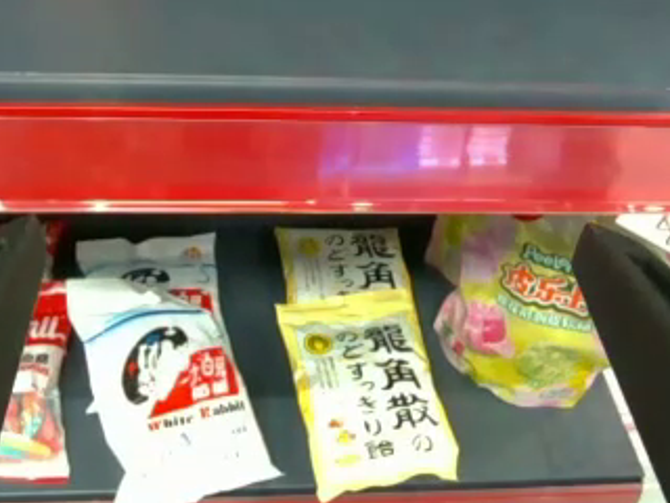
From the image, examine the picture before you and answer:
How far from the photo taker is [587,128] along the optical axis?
0.861 ft

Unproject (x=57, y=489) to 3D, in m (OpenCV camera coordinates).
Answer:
(-0.218, 0.186, 0.515)

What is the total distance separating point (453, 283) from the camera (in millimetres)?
727

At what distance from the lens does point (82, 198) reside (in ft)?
0.787

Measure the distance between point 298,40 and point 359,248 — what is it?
45.8cm

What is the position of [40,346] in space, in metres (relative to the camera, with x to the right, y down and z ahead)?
(-0.253, 0.082, 0.565)

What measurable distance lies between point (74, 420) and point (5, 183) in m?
0.375

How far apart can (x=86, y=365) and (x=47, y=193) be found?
0.387m

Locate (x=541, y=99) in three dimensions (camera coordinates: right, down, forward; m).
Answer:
(0.071, -0.053, 0.255)

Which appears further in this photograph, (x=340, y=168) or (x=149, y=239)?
(x=149, y=239)

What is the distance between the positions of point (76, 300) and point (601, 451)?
476 mm

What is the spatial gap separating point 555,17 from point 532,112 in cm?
5.2

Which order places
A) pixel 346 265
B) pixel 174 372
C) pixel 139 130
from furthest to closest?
pixel 346 265, pixel 174 372, pixel 139 130

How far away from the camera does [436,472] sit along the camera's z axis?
57.8 centimetres

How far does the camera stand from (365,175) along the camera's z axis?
253 mm

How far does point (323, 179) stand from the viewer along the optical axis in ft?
0.826

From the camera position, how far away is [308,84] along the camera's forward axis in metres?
0.242

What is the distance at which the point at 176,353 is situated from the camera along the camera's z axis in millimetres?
551

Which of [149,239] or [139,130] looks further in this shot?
[149,239]

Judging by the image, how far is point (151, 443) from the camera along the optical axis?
0.525 meters

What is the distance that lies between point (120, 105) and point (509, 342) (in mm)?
458

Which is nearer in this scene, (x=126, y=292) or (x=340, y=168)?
(x=340, y=168)

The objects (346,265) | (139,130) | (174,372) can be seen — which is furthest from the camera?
(346,265)
